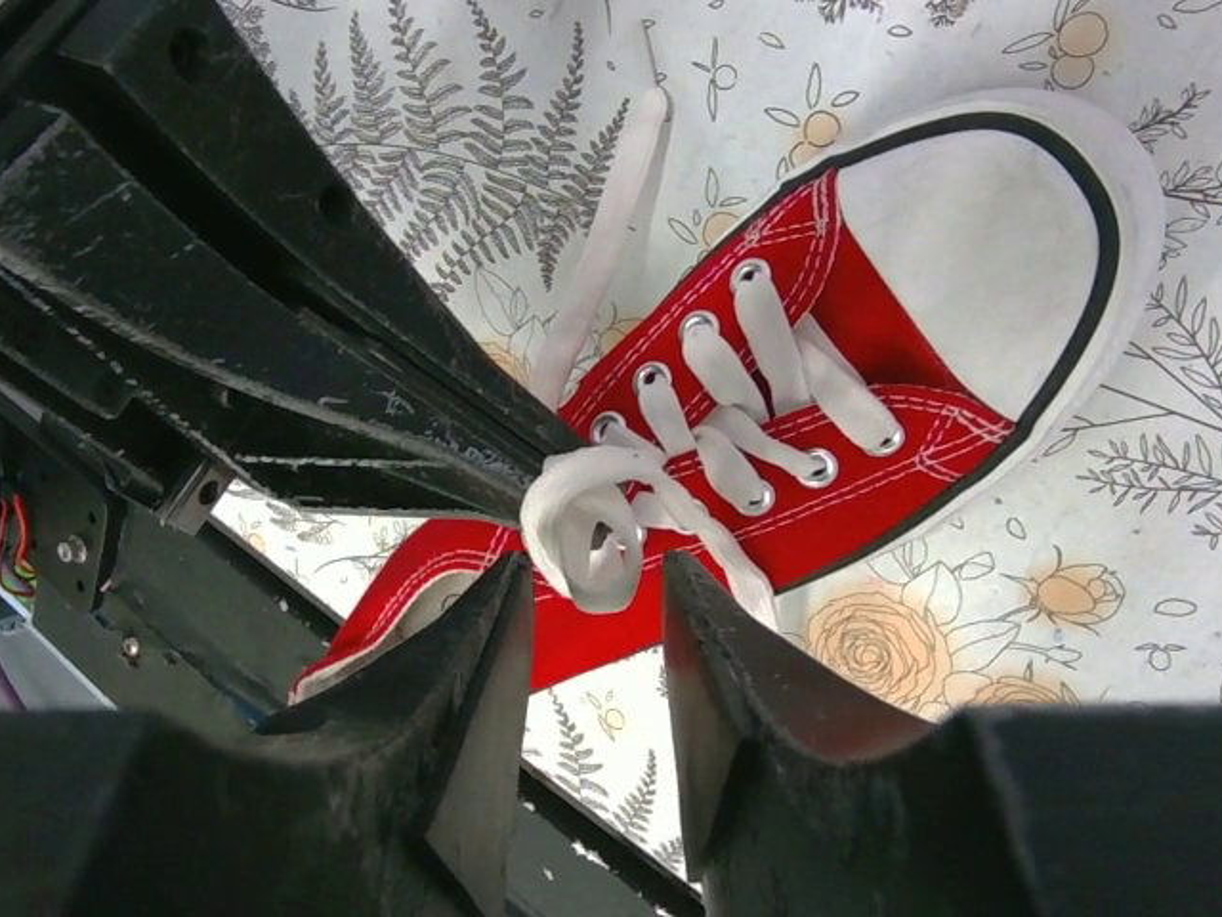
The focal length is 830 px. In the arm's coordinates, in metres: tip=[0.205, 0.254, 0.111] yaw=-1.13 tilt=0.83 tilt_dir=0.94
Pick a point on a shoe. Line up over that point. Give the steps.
Shoe: at (858, 363)
Spot straight below the gripper: (686, 520)
Error right in the image ~ 0.032 m
Error up in the image ~ 0.035 m
Image right, in the arm's axes = (cos(yaw), sin(yaw)) = (cos(-1.13), sin(-1.13)) = (0.427, -0.904)
Image up, in the arm's axes = (-sin(yaw), cos(yaw)) = (0.904, 0.427)
Move = error right * image right + error up * image up = 0.032 * (0.427, -0.904) + 0.035 * (0.904, 0.427) = (0.045, -0.014) m
Target = tip + move = (0.205, 0.254) + (0.045, -0.014) = (0.250, 0.240) m
Distance to move = sqrt(0.045**2 + (-0.014)**2) = 0.047 m
Lined up before the move (within 0.02 m)? 0.047 >= 0.02, so no
